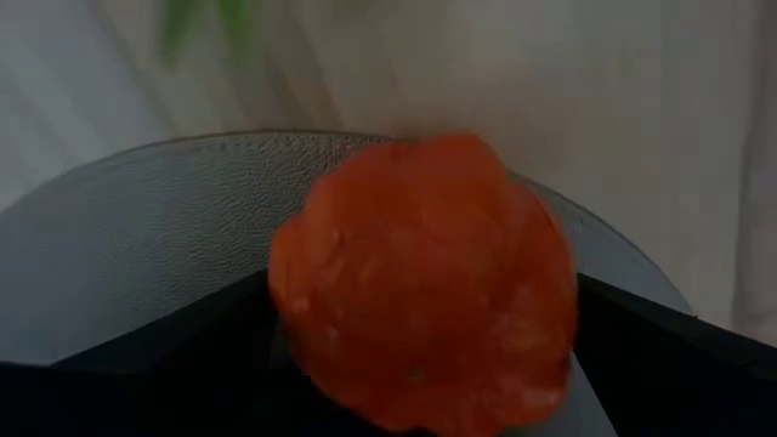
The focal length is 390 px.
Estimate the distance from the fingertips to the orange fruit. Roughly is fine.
3 centimeters
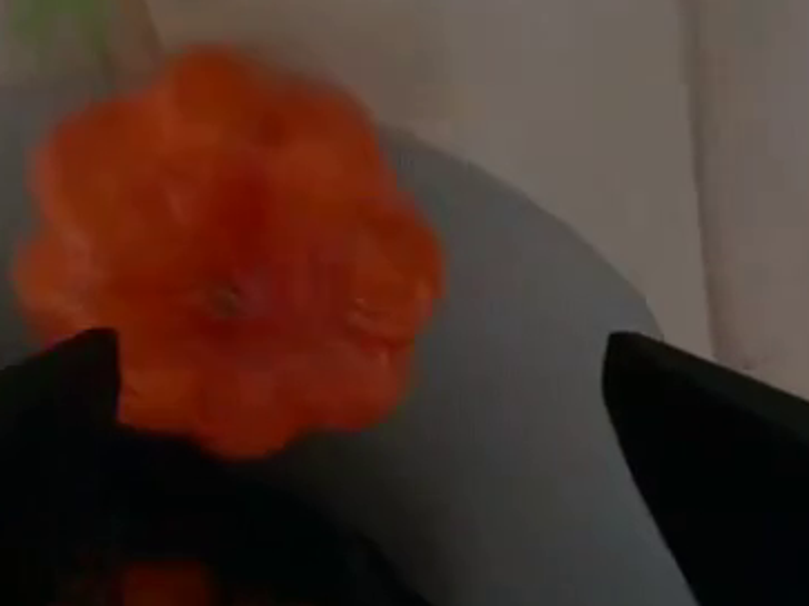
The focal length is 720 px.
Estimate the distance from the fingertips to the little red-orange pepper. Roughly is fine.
4 centimeters
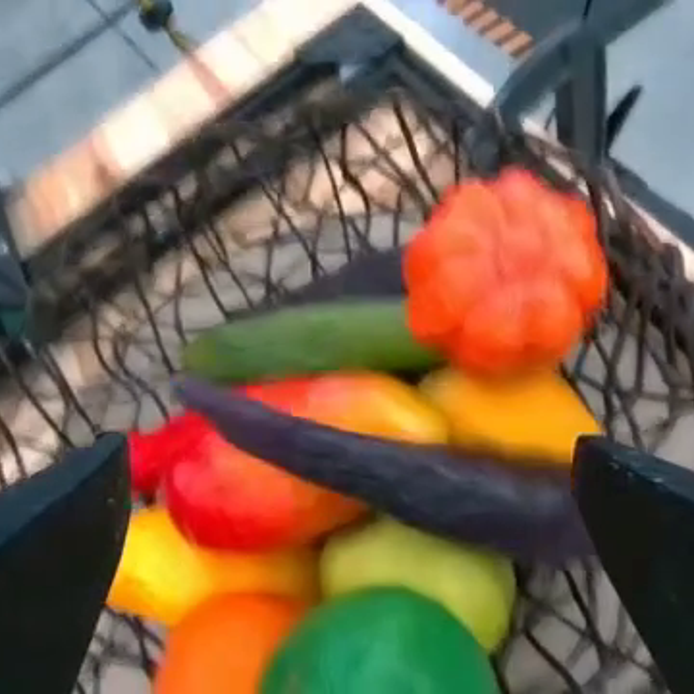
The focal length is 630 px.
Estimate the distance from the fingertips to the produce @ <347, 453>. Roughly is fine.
10 centimeters
